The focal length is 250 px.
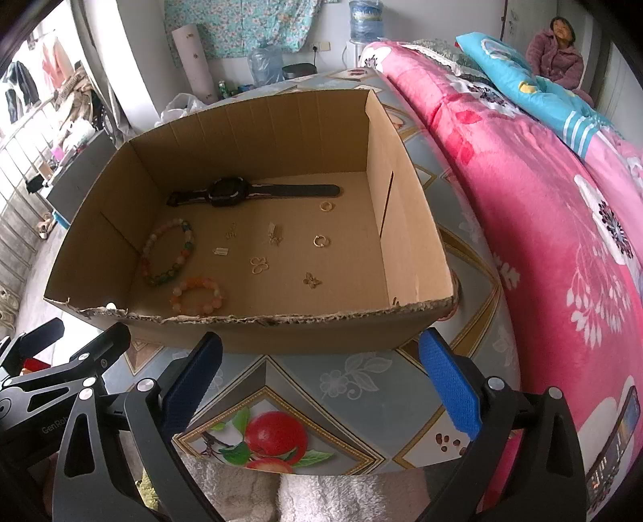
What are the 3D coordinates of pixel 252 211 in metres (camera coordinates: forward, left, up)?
(0.272, 0.076, 0.062)

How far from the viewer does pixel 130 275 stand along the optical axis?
0.24 meters

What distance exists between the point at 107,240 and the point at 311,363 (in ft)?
0.83

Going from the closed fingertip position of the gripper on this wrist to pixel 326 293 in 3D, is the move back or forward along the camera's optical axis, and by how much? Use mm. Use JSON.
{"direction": "forward", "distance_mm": 91}

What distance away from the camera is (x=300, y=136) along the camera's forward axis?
0.25 m

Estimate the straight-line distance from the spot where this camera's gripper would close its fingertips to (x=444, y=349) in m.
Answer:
0.07

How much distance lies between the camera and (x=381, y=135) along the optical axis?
0.612 feet

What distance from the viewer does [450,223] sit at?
0.798 feet

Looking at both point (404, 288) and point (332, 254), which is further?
point (332, 254)

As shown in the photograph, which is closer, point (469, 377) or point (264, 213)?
point (469, 377)

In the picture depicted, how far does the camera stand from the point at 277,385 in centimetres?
18.2

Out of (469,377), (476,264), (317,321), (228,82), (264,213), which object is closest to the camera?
(469,377)

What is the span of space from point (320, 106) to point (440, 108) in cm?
30.2

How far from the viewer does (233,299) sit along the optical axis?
22.2 centimetres

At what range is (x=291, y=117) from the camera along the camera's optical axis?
227 mm

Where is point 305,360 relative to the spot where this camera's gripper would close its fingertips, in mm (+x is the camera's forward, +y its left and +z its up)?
(63, 12, -41)

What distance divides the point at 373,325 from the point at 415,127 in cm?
36.9

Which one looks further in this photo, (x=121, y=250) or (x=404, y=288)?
(x=121, y=250)

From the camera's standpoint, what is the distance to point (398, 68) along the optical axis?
0.48 m

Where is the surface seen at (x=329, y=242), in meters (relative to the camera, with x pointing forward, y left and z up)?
(0.244, -0.010, 0.023)

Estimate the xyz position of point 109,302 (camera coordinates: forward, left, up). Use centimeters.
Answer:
(19.8, 23.2, -4.1)

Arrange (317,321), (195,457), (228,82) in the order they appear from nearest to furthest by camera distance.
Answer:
(317,321), (195,457), (228,82)

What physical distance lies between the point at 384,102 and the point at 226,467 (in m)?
0.57

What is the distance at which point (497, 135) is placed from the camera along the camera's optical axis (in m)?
0.28

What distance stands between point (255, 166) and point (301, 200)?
0.07 m

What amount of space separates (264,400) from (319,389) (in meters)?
0.05

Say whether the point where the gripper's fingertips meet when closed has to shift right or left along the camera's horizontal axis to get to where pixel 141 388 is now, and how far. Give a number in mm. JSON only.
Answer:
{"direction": "left", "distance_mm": 58}
